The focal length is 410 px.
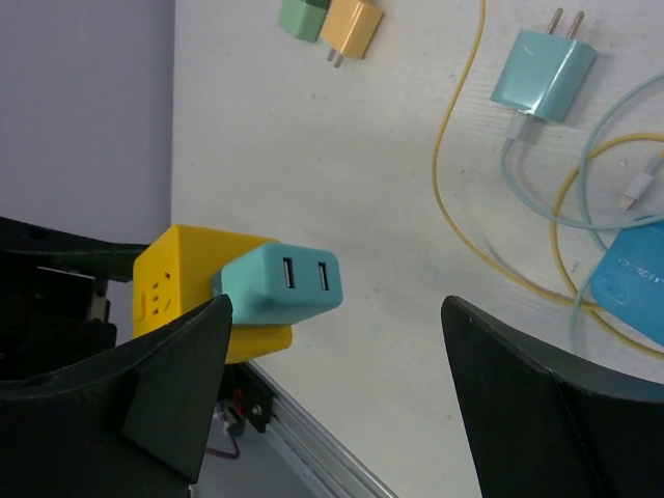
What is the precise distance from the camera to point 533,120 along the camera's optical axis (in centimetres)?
25.9

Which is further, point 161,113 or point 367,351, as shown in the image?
point 161,113

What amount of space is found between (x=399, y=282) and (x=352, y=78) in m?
0.19

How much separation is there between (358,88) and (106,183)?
500mm

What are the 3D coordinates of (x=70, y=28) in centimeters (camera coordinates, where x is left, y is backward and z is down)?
(38.0, -56.7, -31.9)

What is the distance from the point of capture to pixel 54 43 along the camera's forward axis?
56.1 centimetres

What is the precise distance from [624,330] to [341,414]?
0.29 metres

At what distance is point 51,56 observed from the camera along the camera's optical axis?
0.56 meters

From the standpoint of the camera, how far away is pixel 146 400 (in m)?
0.08

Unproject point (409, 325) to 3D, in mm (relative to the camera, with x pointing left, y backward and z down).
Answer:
(-60, -354, 60)

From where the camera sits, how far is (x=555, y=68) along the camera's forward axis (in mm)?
221

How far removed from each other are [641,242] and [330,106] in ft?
0.93

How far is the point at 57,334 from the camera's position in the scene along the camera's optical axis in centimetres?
23.4

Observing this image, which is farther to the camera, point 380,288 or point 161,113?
point 161,113

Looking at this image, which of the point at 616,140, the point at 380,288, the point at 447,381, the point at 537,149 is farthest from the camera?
the point at 380,288

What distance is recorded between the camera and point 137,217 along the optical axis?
2.342 ft

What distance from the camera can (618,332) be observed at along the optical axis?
0.780ft

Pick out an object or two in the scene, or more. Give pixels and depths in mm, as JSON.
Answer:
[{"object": "teal plug", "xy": [282, 285], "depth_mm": 154}, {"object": "green plug", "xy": [303, 17], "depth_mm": 371}, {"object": "orange plug", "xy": [355, 29], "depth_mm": 329}, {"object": "loose teal charger", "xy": [545, 76], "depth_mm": 225}]
